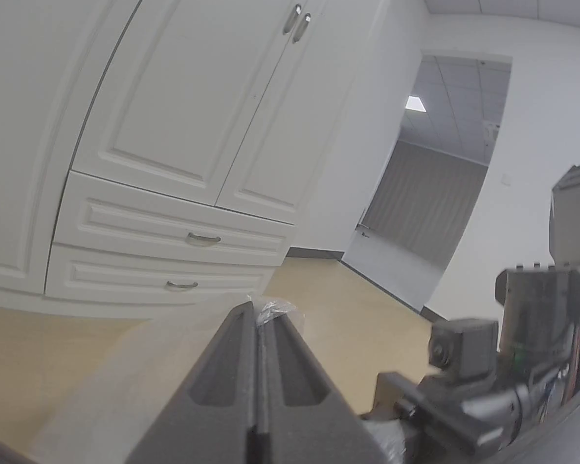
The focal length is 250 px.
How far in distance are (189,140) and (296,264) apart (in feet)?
5.01

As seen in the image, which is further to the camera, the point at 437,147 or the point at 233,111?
the point at 437,147

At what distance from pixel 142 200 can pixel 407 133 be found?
675.6cm

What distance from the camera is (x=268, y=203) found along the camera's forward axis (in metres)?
0.85

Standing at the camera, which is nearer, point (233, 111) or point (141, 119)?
point (141, 119)

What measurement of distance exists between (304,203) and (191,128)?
541 millimetres

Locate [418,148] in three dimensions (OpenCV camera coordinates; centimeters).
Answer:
(342.1, -202.3, 608.6)

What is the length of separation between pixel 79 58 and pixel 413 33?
2812mm

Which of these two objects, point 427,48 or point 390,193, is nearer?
point 427,48

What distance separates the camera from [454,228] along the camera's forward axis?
5574 mm

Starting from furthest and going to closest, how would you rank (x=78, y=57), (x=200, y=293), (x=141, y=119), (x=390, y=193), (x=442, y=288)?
(x=390, y=193)
(x=442, y=288)
(x=200, y=293)
(x=141, y=119)
(x=78, y=57)

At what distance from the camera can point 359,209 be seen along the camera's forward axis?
2531 mm

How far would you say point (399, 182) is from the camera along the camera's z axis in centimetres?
634.0

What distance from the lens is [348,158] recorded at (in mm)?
2027

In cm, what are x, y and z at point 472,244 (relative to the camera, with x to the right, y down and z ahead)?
(148.4, 15.7, 188.5)

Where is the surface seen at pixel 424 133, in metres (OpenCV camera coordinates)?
(3.236, -2.176, 5.380)

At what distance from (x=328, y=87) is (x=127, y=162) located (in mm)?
689

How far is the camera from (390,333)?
1.53 metres

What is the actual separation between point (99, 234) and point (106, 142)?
22.8 cm

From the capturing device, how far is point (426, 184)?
19.616 feet

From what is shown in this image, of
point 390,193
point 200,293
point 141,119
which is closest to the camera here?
point 141,119

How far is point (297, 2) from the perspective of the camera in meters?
0.55

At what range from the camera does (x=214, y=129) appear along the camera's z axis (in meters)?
0.60
